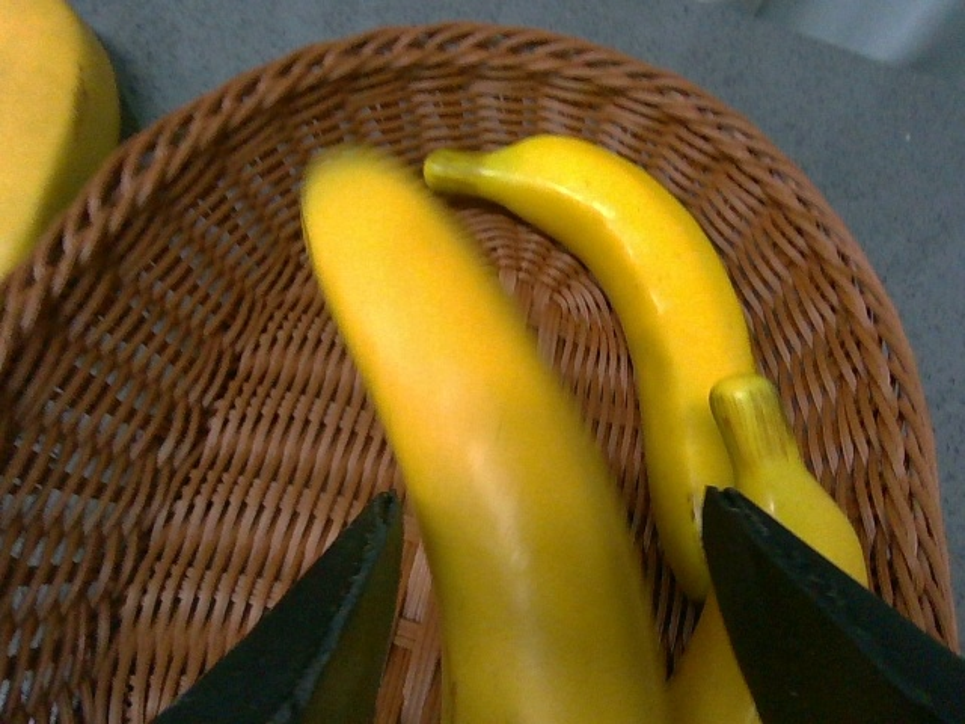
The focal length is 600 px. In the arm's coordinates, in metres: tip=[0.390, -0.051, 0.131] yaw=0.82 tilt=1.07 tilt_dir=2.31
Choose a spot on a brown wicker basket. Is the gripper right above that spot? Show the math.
Brown wicker basket: at (192, 444)
Where the gripper would land: (509, 533)
Offset right in the picture ≈ -0.089 m
Offset up in the picture ≈ 0.046 m
Picture right, in the arm's axes = (cos(yaw), sin(yaw)) = (cos(0.82), sin(0.82)) = (0.682, 0.731)
Picture up, in the arm's axes = (-sin(yaw), cos(yaw)) = (-0.731, 0.682)
Move = offset right * picture right + offset up * picture up = -0.089 * (0.682, 0.731) + 0.046 * (-0.731, 0.682) = (-0.094, -0.034) m
Goal = tip + move = (0.390, -0.051) + (-0.094, -0.034) = (0.296, -0.085) m
Distance to move = sqrt((-0.094)^2 + (-0.034)^2) = 0.100 m
Lined up (within 0.02 m)? 0.100 >= 0.02, so no
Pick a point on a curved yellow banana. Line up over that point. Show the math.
Curved yellow banana: at (545, 599)
Where the gripper would land: (509, 533)
Offset right in the picture ≈ 0.008 m
Offset up in the picture ≈ -0.012 m
Picture right, in the arm's axes = (cos(yaw), sin(yaw)) = (cos(0.82), sin(0.82)) = (0.682, 0.731)
Picture up, in the arm's axes = (-sin(yaw), cos(yaw)) = (-0.731, 0.682)
Move = offset right * picture right + offset up * picture up = 0.008 * (0.682, 0.731) + (-0.012) * (-0.731, 0.682) = (0.014, -0.002) m
Goal = tip + move = (0.390, -0.051) + (0.014, -0.002) = (0.404, -0.053) m
Distance to move = sqrt(0.014^2 + (-0.002)^2) = 0.014 m
Already lined up (within 0.02 m)? 0.014 < 0.02, so yes
